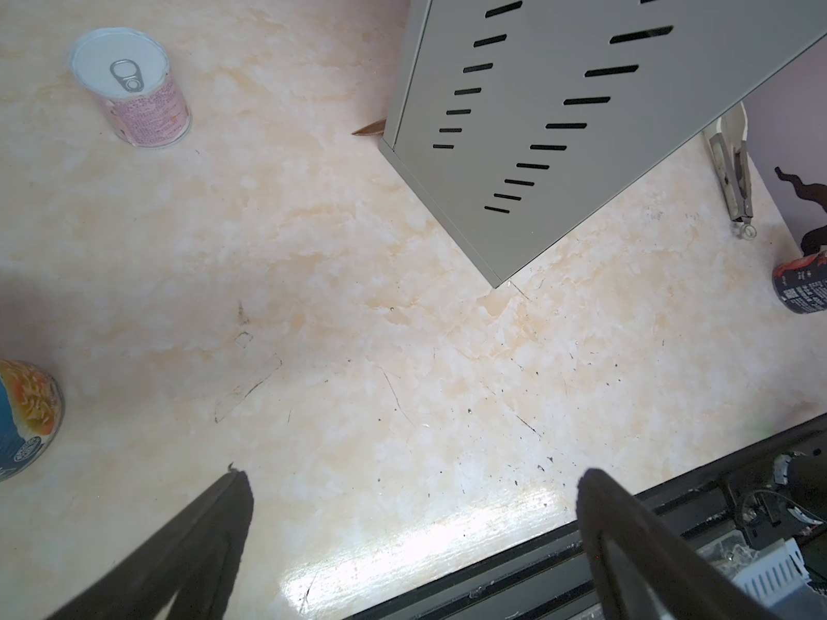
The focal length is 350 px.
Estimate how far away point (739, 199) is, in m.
0.525
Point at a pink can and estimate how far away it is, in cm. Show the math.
Pixel: (121, 65)
Endpoints: (101, 109), (168, 61)
Span in the image = sqrt((168 - 101)^2 + (109 - 61)^2) = 82 px
Actual span: about 7.1 cm
Distance from the camera = focal length * actual span / span in the image = 350 * 7.1 / 82 = 30.3 cm
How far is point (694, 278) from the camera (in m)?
0.477
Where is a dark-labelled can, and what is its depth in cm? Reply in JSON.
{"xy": [820, 280], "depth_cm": 46.3}
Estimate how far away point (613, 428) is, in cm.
38.3
